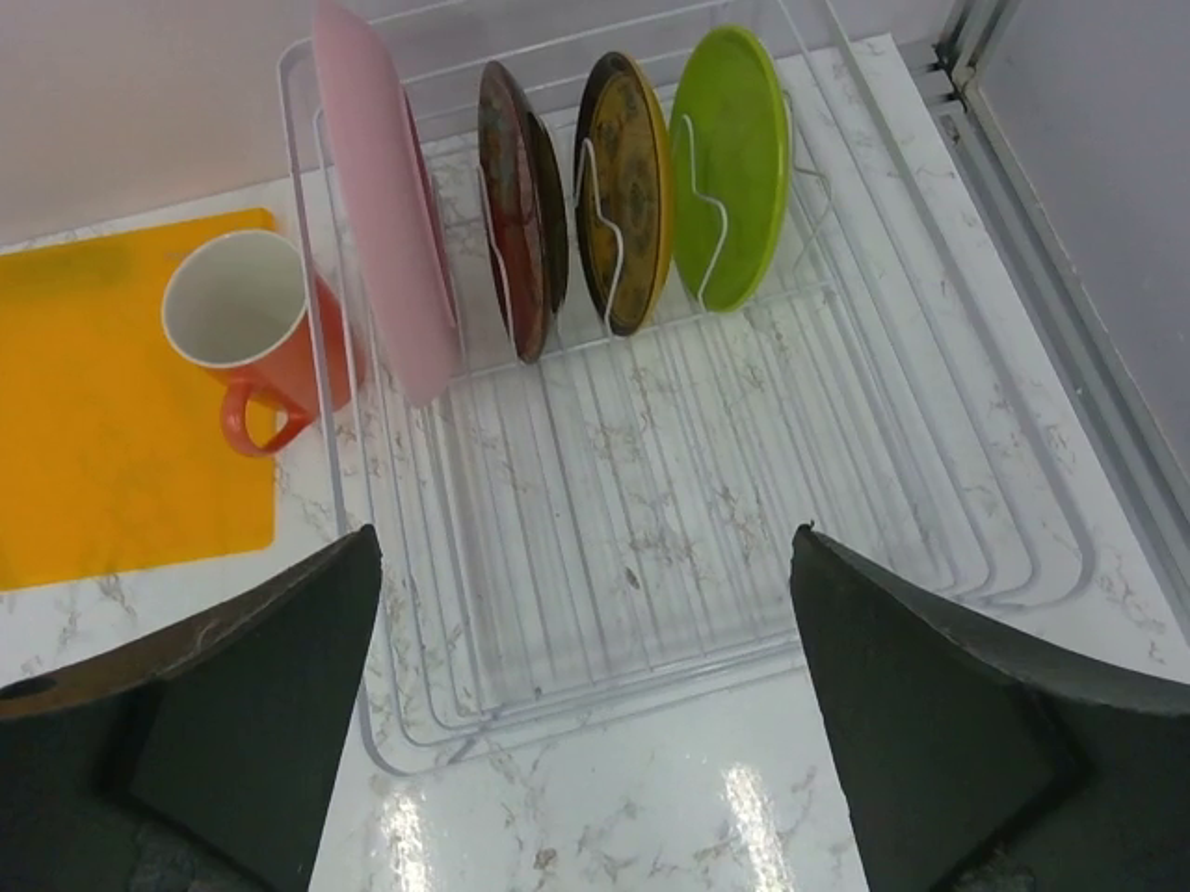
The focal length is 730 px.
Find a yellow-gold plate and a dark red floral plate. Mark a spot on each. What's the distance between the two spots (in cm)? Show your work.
Yellow-gold plate: pixel (621, 188), depth: about 39.1 cm
Dark red floral plate: pixel (512, 205), depth: about 35.5 cm
Gap in the image plane: about 5.9 cm
Depth gap = 39.1 - 35.5 = 3.6 cm
Straight-line distance = sqrt(gap in the image plane^2 + depth gap^2) = sqrt(5.9^2 + 3.6^2) = 6.9 cm
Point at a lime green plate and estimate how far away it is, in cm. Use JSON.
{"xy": [729, 157], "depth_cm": 38.2}
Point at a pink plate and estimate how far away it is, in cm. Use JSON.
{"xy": [383, 214], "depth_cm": 29.9}
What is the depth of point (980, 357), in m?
0.442
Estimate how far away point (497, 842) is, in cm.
37.4
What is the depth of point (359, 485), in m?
0.446
